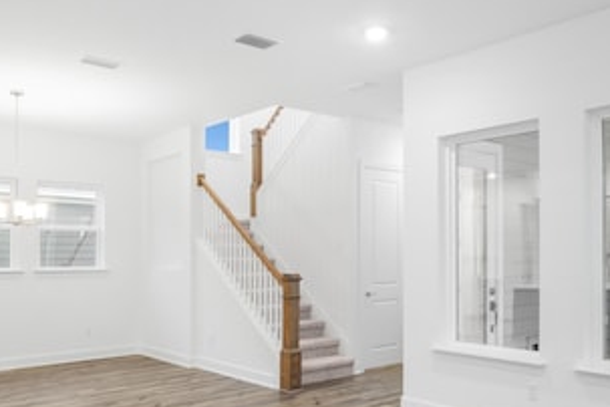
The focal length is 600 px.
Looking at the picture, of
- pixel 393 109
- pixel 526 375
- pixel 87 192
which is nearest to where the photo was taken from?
pixel 526 375

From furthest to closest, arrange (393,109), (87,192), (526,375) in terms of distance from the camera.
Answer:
(87,192)
(393,109)
(526,375)

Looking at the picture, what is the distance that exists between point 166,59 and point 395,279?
12.4 ft

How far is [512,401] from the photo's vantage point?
427 cm

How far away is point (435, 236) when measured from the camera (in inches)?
194

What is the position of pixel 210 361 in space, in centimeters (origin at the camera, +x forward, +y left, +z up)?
(694, 112, -188)

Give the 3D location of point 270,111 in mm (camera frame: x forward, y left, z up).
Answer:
(8797, 498, 1301)

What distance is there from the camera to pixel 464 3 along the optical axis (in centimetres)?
394

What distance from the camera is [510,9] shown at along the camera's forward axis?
403 centimetres

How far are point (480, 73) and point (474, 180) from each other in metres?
0.84

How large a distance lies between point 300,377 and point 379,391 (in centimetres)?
81

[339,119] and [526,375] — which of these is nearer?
[526,375]

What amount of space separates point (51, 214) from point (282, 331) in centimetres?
378

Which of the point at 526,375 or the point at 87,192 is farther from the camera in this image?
the point at 87,192

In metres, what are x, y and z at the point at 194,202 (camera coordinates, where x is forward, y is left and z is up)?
(7.37, 1.36, 0.00)

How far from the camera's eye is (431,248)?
16.2 ft

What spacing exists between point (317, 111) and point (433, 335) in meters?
3.07

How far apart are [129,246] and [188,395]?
322 centimetres

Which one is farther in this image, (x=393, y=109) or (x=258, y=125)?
(x=258, y=125)

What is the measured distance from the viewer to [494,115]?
4.60 metres

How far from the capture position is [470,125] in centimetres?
475

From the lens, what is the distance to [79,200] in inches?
320

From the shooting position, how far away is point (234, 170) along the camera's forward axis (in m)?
8.80
